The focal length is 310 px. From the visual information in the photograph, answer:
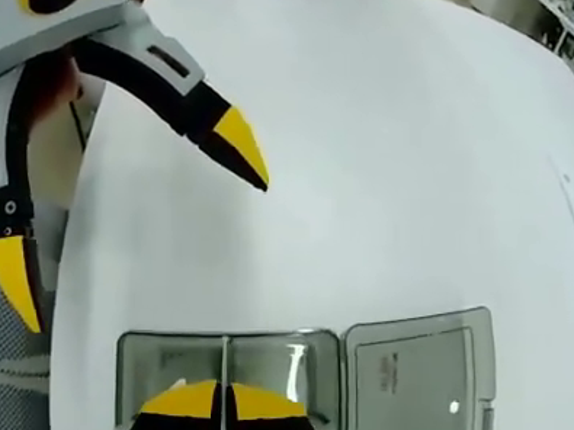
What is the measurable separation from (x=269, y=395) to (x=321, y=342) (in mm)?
65

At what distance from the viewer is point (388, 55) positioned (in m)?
0.345

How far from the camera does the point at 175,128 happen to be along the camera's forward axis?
158 millimetres

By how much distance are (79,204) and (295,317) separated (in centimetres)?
19.9

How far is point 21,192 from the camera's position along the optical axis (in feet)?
0.306

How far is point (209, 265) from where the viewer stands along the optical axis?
20.5 cm

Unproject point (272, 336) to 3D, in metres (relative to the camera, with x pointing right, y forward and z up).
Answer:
(-0.006, 0.156, -0.065)

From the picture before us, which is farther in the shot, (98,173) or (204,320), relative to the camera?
(98,173)

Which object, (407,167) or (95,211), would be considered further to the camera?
(407,167)

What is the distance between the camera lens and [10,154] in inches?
3.59

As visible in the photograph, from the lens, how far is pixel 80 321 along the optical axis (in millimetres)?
175

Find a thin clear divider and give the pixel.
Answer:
(223, 362)

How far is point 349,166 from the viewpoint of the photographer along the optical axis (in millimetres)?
254

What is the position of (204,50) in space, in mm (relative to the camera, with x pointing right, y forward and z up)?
(-88, 322, 200)

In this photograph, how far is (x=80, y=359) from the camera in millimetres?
162

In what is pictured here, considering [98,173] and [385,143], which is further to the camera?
[385,143]

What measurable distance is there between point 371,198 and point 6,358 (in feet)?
1.067

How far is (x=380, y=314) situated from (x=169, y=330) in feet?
0.473
